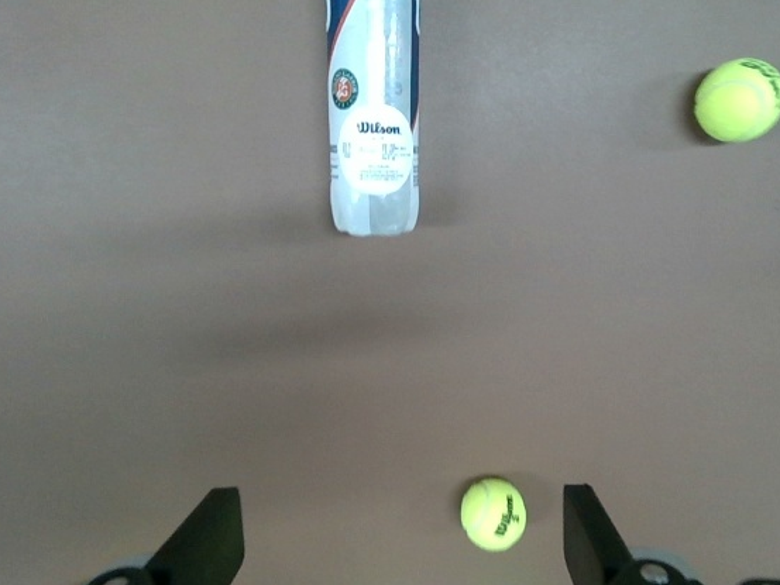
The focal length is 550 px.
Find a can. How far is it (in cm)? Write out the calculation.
Location: (373, 95)
Edge pixels: (327, 95), (418, 95)
Apparent size = 418 − 327 = 91 px
True size ≈ 7.2 cm
Distance = focal length × true size / apparent size = 550 × 7.2 / 91 = 43.5 cm
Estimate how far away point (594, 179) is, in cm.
50.5
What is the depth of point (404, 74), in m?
0.427
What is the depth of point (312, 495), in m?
0.599
